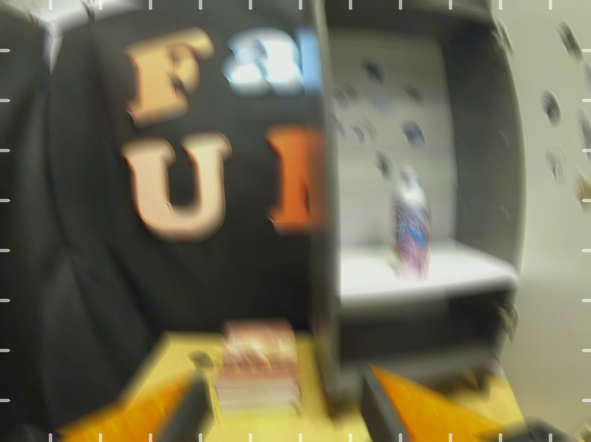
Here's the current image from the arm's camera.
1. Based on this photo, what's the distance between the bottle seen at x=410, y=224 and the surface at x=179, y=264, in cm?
73.9
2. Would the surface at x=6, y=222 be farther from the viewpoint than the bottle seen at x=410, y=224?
Yep
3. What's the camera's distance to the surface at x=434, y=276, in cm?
56.2
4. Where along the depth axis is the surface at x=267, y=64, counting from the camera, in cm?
92.7
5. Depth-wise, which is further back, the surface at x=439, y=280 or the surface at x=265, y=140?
surface at x=265, y=140
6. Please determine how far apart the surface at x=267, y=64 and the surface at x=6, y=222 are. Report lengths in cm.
97.5
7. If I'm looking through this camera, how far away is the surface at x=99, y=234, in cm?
96.1
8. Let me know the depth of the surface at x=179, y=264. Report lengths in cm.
99.0
